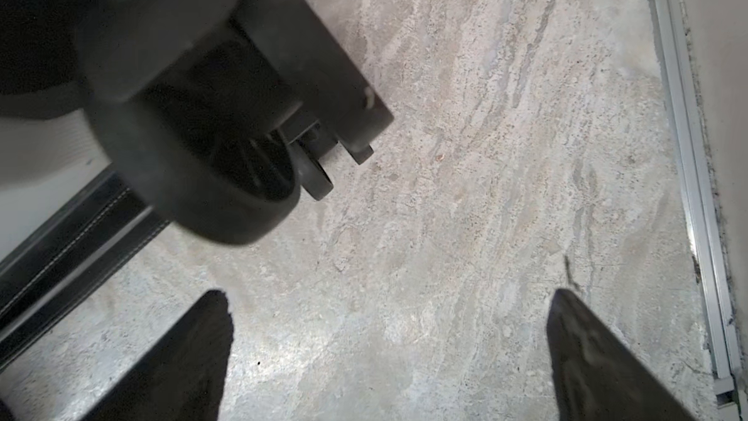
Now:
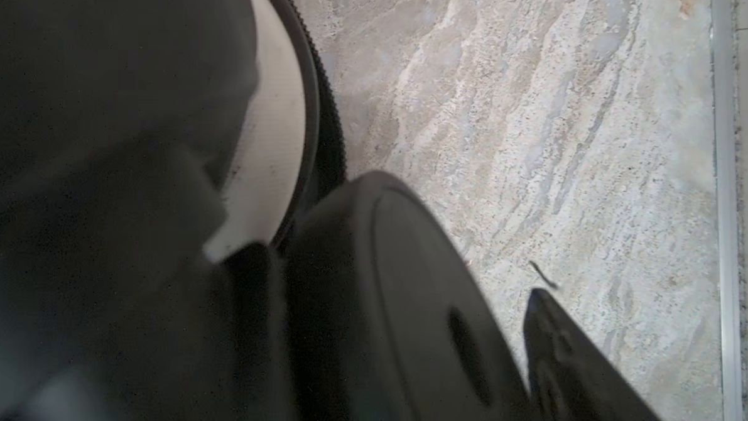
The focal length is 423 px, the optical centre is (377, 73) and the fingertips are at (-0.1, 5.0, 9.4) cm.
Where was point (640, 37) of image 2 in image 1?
out of view
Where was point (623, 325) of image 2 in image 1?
[590, 203]
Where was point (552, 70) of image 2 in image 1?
out of view
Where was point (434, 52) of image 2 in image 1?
out of view
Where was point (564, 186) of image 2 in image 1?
[520, 83]
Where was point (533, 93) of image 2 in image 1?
[482, 3]
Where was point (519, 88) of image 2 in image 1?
[469, 0]
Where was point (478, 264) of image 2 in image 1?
[450, 157]
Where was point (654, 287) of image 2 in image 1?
[615, 166]
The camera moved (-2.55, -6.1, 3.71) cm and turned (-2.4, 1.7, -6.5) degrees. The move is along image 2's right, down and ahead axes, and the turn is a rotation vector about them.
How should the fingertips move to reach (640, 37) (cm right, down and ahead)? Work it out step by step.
Match in image 1: out of view, so can't triangulate
Estimated depth ≈ 27.0 cm
Right of the camera = (x - centre x) * depth / focal length = (640 - 377) * 27.0 / 423 = 16.8 cm
Down from the camera = (y - centre y) * depth / focal length = (37 - 73) * 27.0 / 423 = -2.3 cm
Offset = (right, down, depth) - fingertips = (16.8, -2.3, 27.0) - (-0.1, 5.0, 9.4) = (16.9, -7.3, 17.6) cm
Is that point where the fingertips would close? no
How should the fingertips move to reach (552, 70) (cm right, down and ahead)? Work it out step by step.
Match in image 1: out of view, so can't triangulate
Estimated depth ≈ 26.0 cm
Right of the camera = (x - centre x) * depth / focal length = (552 - 377) * 26.0 / 423 = 10.8 cm
Down from the camera = (y - centre y) * depth / focal length = (70 - 73) * 26.0 / 423 = -0.2 cm
Offset = (right, down, depth) - fingertips = (10.8, -0.2, 26.0) - (-0.1, 5.0, 9.4) = (10.9, -5.2, 16.6) cm
Is that point where the fingertips would close? no
